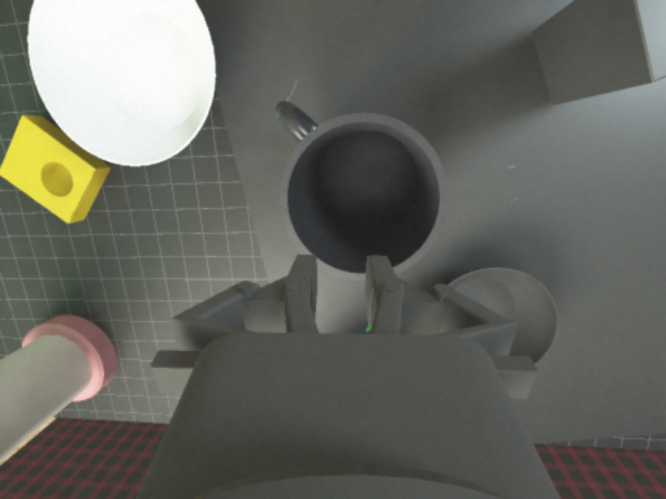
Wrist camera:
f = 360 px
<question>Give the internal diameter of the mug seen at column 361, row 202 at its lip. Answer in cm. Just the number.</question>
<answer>8</answer>
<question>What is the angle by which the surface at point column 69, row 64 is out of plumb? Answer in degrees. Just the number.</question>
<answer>37</answer>
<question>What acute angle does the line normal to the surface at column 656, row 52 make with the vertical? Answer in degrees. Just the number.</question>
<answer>1</answer>
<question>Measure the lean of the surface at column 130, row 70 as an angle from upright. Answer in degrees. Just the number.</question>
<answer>90</answer>
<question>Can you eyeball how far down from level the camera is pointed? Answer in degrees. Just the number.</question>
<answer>73</answer>
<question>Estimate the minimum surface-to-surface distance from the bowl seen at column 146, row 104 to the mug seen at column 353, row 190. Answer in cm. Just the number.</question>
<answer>5</answer>
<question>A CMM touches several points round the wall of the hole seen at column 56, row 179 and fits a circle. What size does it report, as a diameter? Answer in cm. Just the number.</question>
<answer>3</answer>
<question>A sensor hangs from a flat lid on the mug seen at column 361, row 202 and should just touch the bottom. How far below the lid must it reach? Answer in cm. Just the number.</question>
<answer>10</answer>
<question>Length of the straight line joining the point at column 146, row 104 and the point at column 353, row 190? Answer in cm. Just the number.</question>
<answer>18</answer>
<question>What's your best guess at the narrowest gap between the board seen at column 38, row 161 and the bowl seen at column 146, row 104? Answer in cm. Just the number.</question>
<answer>3</answer>
